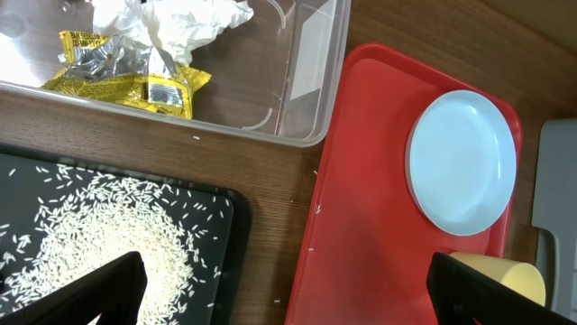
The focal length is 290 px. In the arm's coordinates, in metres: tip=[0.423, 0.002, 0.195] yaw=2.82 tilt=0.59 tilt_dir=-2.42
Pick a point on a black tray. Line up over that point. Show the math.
Black tray: at (19, 194)
Where the gripper would land: (221, 205)
Gap right in the picture ≈ -0.162 m
Gap up in the picture ≈ 0.011 m
Picture right, in the arm's axes = (cos(yaw), sin(yaw)) = (cos(2.82), sin(2.82)) = (-0.949, 0.316)
Picture up, in the arm's axes = (-sin(yaw), cos(yaw)) = (-0.316, -0.949)
Move = gap right × picture right + gap up × picture up = -0.162 × (-0.949, 0.316) + 0.011 × (-0.316, -0.949) = (0.150, -0.062) m
Target = tip + move = (0.423, 0.002) + (0.150, -0.062) = (0.573, -0.060) m
Length of the move = √(0.150² + (-0.062)²) = 0.162 m
Lined up already (within 0.02 m)? 0.162 ≥ 0.02, so no
